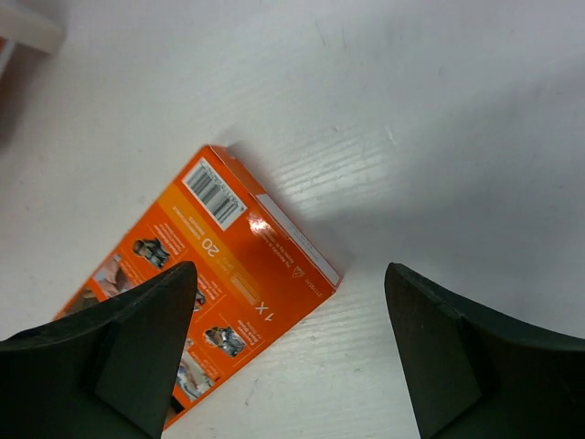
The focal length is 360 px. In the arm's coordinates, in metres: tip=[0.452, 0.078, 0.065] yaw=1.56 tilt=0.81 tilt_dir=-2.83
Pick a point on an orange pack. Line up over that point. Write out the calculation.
Orange pack: at (265, 278)
Spot straight below the gripper: (300, 251)
Gap right in the picture ≈ -0.018 m
Gap up in the picture ≈ -0.015 m
Picture right, in the arm's axes = (cos(yaw), sin(yaw)) = (cos(1.56), sin(1.56)) = (0.011, 1.000)
Picture up, in the arm's axes = (-sin(yaw), cos(yaw)) = (-1.000, 0.011)
Move = gap right × picture right + gap up × picture up = -0.018 × (0.011, 1.000) + (-0.015) × (-1.000, 0.011) = (0.015, -0.018) m
Goal = tip + move = (0.452, 0.078) + (0.015, -0.018) = (0.467, 0.060) m
Length of the move = √(0.015² + (-0.018)²) = 0.023 m
Lined up before the move (within 0.02 m)? 0.023 ≥ 0.02, so no
